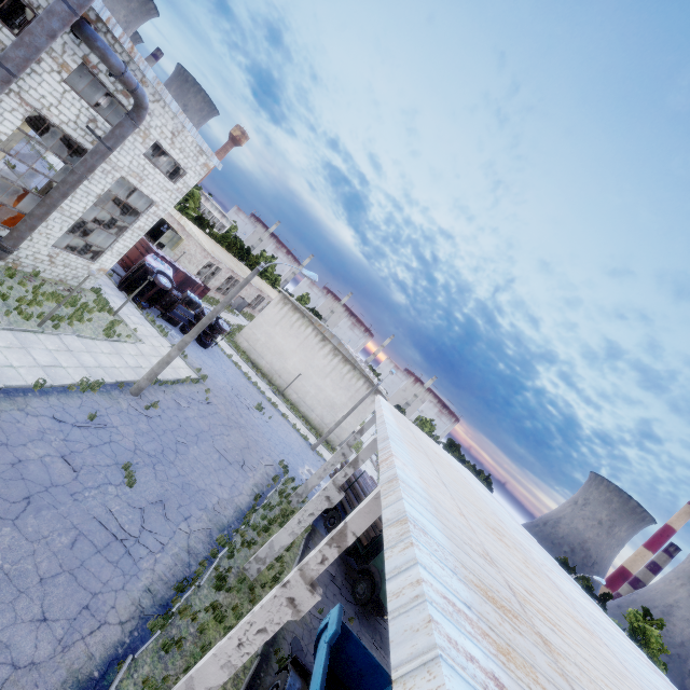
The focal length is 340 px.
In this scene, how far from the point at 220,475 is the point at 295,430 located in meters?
15.1

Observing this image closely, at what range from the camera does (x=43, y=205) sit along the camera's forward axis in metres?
14.7

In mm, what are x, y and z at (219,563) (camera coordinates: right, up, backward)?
(-4659, -8098, -12797)

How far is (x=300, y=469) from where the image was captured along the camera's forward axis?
25734mm

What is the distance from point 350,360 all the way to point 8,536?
30330mm

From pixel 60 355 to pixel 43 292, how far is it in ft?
15.0

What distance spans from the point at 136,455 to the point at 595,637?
48.5 ft

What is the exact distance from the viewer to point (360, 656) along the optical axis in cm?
1049

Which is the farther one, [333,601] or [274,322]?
[274,322]

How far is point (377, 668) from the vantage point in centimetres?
1043

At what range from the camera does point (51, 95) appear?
516 inches

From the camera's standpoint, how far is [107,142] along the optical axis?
48.3ft

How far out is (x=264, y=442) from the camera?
24.5 metres

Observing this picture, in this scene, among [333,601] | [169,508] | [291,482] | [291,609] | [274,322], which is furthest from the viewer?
[274,322]

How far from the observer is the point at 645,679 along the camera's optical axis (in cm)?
518

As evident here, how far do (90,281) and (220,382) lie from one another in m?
10.6

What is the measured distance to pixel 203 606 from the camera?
10938 mm

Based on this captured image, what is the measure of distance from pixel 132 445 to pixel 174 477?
2119 millimetres

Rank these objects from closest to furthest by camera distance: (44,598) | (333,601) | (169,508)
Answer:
(44,598) < (169,508) < (333,601)

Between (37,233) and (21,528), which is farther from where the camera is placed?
(37,233)

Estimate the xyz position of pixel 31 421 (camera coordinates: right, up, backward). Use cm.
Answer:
(-1022, -248, -1126)

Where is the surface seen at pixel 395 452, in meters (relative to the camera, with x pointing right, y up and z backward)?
(0.96, -2.05, -6.58)

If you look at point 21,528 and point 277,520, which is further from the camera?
point 277,520
